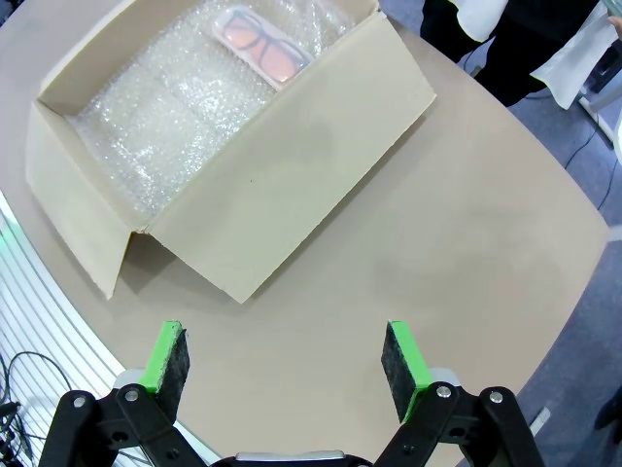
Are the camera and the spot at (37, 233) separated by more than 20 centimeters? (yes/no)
yes

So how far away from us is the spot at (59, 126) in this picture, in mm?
329 millimeters

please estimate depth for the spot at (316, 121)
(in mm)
337 millimeters

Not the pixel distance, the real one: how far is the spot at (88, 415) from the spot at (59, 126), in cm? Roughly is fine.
40 centimeters

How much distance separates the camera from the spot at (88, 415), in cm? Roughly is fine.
7 centimeters

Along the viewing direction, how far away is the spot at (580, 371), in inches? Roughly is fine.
47 inches

